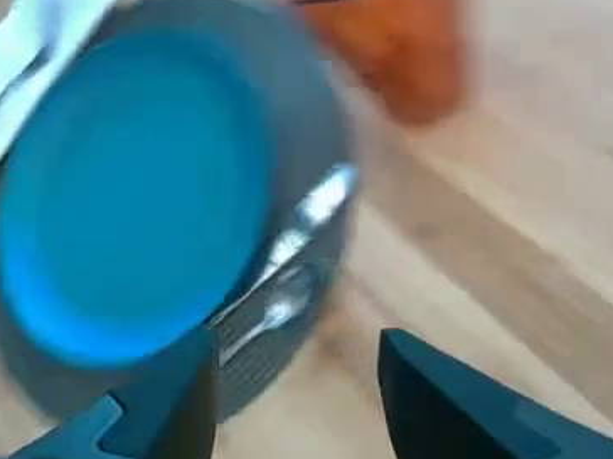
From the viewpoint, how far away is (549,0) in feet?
1.112

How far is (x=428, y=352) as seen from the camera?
0.307 feet

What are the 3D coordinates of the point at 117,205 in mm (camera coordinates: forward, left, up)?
(431, 154, 19)

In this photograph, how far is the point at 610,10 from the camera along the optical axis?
0.326m

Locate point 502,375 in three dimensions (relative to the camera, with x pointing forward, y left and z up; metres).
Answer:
(0.305, -0.106, -0.080)

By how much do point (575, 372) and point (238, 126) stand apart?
0.261m

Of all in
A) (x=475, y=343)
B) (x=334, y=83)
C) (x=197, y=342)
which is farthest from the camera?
(x=334, y=83)

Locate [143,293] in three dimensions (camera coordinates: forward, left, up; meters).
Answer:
(0.402, 0.123, -0.048)

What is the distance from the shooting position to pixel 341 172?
1.190 feet

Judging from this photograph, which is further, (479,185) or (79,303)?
(79,303)

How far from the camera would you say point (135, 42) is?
1.474 feet

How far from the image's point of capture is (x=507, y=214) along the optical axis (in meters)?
0.322

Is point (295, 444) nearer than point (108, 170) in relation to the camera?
Yes

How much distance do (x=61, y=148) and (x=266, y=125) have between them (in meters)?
0.207

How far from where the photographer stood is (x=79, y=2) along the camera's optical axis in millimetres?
490

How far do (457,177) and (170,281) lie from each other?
209 mm

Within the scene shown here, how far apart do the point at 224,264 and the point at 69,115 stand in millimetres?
218

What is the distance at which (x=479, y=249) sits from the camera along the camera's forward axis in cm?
32.4

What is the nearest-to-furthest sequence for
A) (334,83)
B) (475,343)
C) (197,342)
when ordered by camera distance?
(197,342) → (475,343) → (334,83)

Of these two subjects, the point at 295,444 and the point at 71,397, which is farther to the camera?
the point at 71,397

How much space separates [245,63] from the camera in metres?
0.402

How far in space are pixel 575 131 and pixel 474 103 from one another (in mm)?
57

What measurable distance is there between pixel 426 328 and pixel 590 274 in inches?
3.50
